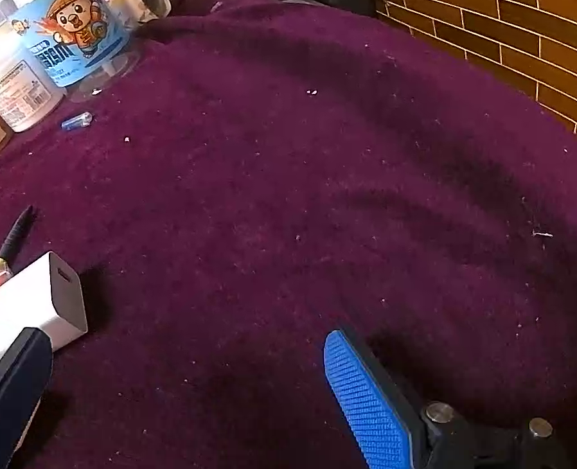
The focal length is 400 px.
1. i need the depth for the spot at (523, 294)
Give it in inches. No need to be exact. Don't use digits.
five inches
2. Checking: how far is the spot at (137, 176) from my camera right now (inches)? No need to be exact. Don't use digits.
nine inches
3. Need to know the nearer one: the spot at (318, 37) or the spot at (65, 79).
the spot at (318, 37)
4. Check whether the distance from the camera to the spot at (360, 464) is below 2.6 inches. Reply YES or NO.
NO
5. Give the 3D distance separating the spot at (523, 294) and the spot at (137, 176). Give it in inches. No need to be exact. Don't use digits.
nine inches
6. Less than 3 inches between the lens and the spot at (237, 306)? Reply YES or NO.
NO
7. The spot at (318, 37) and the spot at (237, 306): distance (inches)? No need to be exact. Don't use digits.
seven inches
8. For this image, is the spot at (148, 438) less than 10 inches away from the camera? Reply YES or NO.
YES
